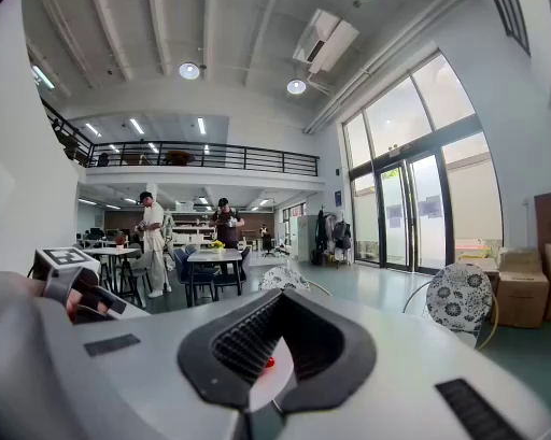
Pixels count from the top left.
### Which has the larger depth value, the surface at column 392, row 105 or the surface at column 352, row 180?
The surface at column 352, row 180.

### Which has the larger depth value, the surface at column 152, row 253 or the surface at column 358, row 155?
The surface at column 358, row 155.

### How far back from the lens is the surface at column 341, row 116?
About 3.96 m.

